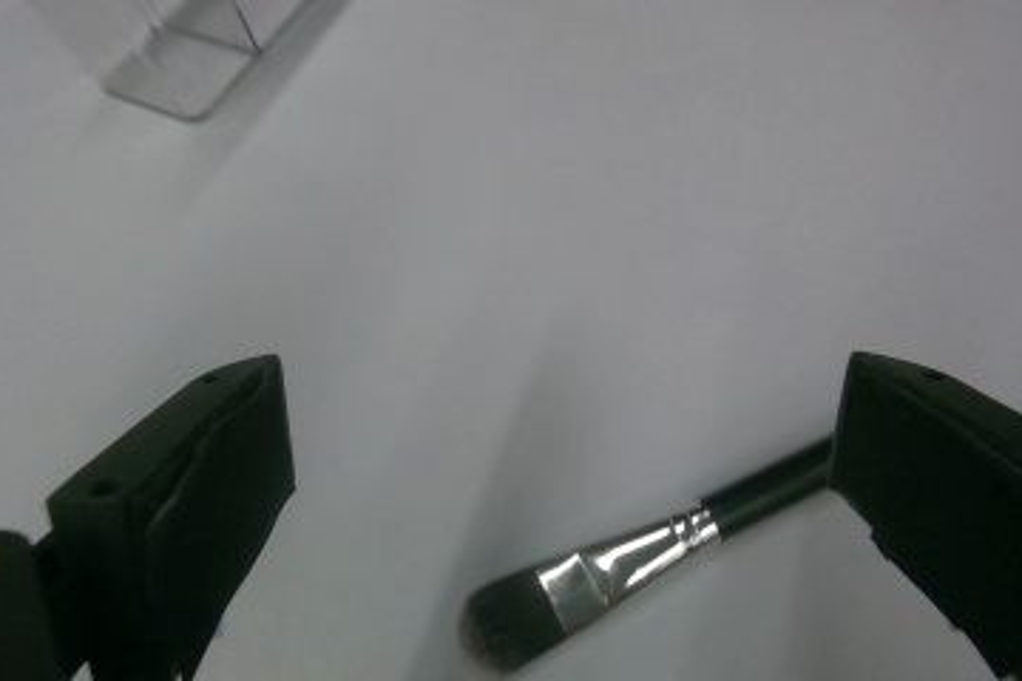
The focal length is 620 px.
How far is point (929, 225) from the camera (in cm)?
19.7
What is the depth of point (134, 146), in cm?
24.4
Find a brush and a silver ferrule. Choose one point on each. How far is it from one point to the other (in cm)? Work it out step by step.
Brush: pixel (540, 602), depth ~ 15.2 cm
Silver ferrule: pixel (591, 577), depth ~ 15.8 cm
Difference across the image ~ 1.4 cm
Depth difference = 15.8 - 15.2 = 0.6 cm
Distance = sqrt(difference across the image**2 + depth difference**2) = sqrt(1.4**2 + 0.6**2) = 1.5 cm
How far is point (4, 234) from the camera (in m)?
0.229
